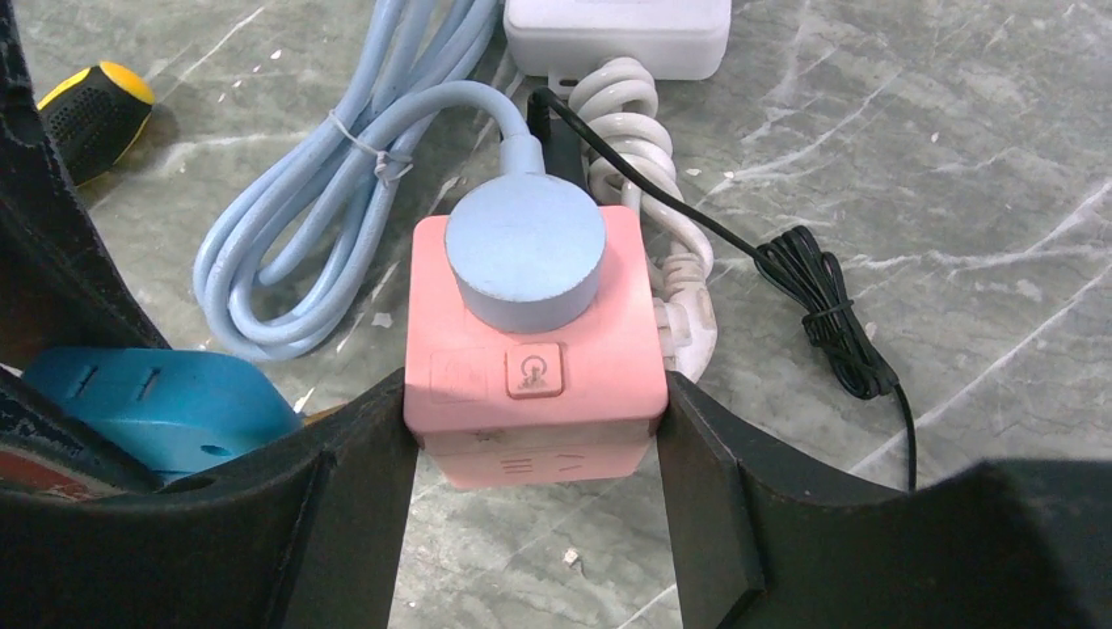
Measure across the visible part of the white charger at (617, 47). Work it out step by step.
True span ≈ 7.8 cm
Opposite edges: (509, 47), (725, 47)
Apparent span = 725 − 509 = 216 px
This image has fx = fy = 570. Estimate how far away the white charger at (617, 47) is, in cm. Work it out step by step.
Depth = focal length × true span / apparent span = 570 × 7.8 / 216 = 20.6 cm
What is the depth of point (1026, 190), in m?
0.199
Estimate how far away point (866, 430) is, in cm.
19.3
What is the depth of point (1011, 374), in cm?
19.0
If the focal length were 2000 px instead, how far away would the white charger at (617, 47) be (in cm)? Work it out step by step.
Depth = focal length × true span / apparent span = 2000 × 7.8 / 216 = 72.2 cm
